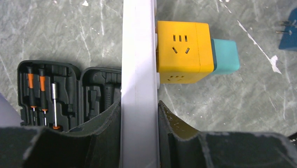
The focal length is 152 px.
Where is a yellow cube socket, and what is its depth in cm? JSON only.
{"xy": [182, 52], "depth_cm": 15.7}
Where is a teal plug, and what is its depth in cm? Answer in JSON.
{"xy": [224, 56], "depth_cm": 18.3}
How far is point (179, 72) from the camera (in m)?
0.158
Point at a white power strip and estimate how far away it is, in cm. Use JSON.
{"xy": [138, 52], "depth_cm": 13.0}
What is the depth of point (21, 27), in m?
0.334
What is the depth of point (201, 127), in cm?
29.7
